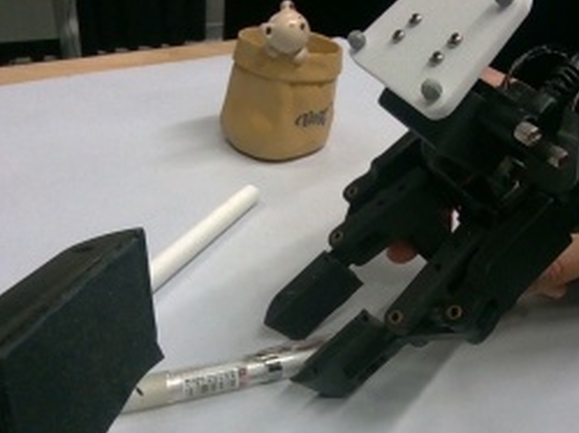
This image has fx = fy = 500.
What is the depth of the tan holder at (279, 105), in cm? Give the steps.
Real size: about 7.5 cm
Edges: (228, 85), (333, 104)
Apparent size = sqrt((333 - 228)^2 + (104 - 85)^2) = 107 px
Depth = focal length * real size / apparent size = 500 * 7.5 / 107 = 35.0 cm
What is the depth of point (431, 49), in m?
0.155
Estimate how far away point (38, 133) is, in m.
0.340
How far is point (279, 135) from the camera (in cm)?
35.0
